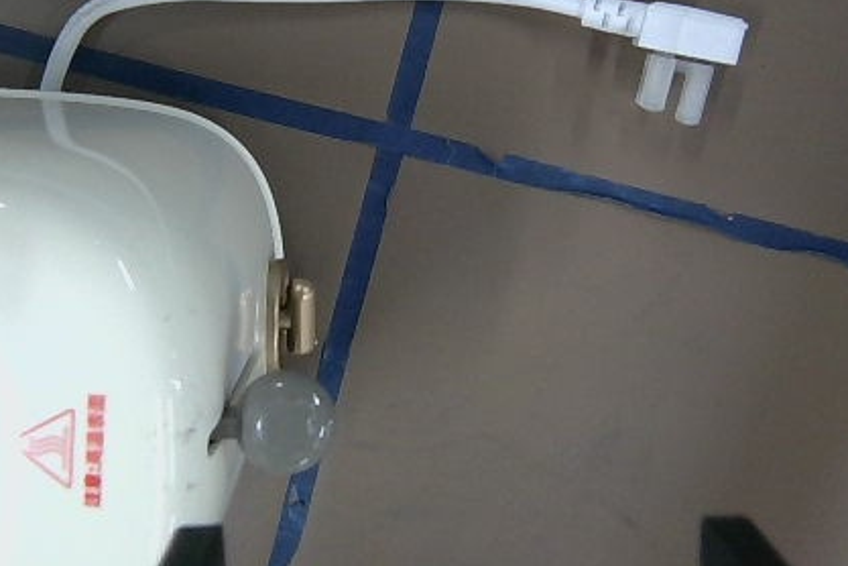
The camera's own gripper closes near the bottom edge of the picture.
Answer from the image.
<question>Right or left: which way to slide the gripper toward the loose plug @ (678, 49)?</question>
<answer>Right, as far as I can tell.</answer>
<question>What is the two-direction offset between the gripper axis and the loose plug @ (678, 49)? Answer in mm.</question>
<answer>The gripper should go 85 millimetres to the right and 98 millimetres up.</answer>
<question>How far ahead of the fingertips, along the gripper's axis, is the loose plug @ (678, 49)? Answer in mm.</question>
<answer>About 167 millimetres, forward only.</answer>
